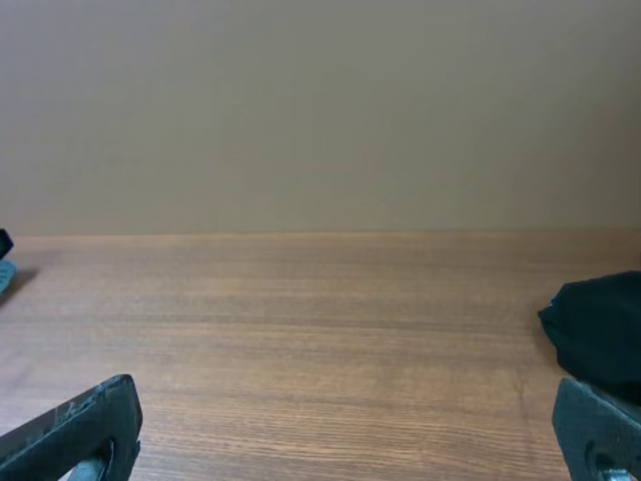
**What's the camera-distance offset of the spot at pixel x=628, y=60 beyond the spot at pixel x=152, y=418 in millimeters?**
115

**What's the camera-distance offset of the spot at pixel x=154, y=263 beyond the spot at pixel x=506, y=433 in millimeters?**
311

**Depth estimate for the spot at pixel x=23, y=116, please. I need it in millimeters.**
655

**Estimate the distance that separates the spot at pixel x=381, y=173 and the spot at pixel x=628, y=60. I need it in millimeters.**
319

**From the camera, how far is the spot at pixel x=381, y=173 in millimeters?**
590

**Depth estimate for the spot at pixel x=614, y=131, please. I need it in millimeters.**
505

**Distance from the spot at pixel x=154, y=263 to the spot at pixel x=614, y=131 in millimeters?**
621

